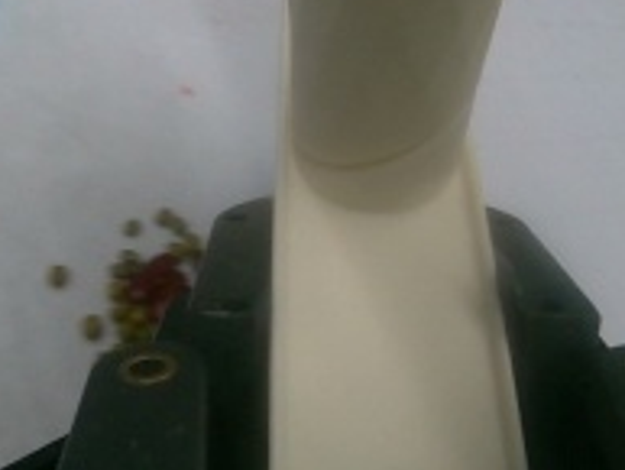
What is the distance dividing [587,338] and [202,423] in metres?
0.044

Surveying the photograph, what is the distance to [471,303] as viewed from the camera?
88 millimetres

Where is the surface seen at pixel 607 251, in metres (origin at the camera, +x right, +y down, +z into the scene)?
(0.096, 0.005, 0.231)

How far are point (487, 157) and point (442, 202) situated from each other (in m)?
0.147

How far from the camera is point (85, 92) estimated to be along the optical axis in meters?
0.194

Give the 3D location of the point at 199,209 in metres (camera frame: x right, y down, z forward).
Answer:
(-0.030, -0.007, 0.186)

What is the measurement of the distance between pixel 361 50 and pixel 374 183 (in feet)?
0.068

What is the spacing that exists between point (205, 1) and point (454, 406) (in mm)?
187

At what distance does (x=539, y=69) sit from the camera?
0.274 m

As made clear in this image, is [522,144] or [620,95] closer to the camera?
[522,144]

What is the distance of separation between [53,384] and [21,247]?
3.5 cm

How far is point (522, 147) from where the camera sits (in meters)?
0.245

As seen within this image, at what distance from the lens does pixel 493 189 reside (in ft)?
0.748

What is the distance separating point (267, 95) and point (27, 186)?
3.08 inches

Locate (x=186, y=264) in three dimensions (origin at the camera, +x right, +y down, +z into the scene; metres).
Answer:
(-0.031, 0.007, 0.174)

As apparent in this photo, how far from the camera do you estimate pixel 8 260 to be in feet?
0.525

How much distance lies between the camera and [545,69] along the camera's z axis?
0.276 m

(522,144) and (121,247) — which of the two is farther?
(522,144)

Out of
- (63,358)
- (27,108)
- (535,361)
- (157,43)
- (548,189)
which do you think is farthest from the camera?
(548,189)

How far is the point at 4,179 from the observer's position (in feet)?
0.562

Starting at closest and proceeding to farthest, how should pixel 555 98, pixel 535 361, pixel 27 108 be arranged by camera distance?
pixel 535 361 < pixel 27 108 < pixel 555 98

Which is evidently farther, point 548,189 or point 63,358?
point 548,189

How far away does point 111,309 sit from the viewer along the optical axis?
0.161 metres
